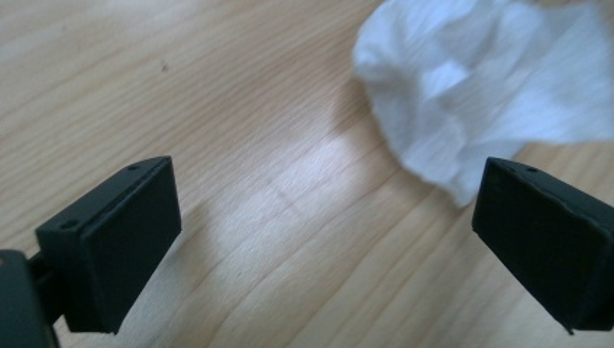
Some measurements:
Quick sanity check: the tissue located at column 491, row 93 more than 20 centimeters out from the camera? Return a boolean.
=> false
Compute the depth of the spot at pixel column 445, row 302 in camera coordinates. Measure in centimeters. Round it.
=> 10
Looking at this photo, what's the depth of the spot at pixel column 254, row 102? Measure in centimeters. Round it.
=> 13
I need to know: is the spot at pixel column 149, row 87 over 6 centimeters from the camera? Return a boolean.
=> true
